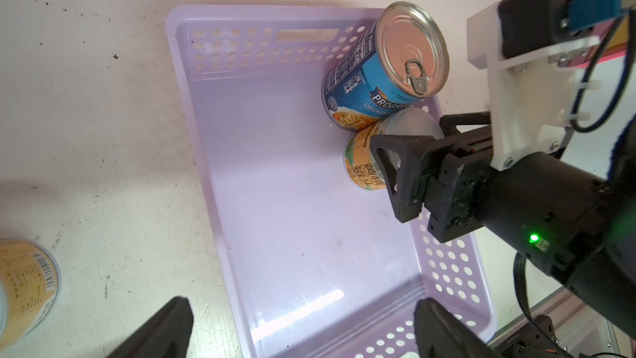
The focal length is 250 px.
[request] How far must you still advance to be level with the white-lidded orange-labelled tin located at column 20, row 287?
A: 0.093 m B: 0.024 m C: 0.047 m
[reply] C
[request] How far do I need to slide sideways to line up with the white-lidded orange-labelled tin located at column 20, row 287?
A: 0.178 m to the left B: 0.178 m to the right
[reply] A
[request] How far left or right of the fingertips is the blue-labelled can?
A: 0.080 m to the left B: 0.080 m to the right
[reply] B
[request] How far would the fingers have to move in a straight line to touch the lilac slotted plastic basket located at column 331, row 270?
A: 0.052 m B: 0.203 m C: 0.102 m D: 0.403 m
[reply] B
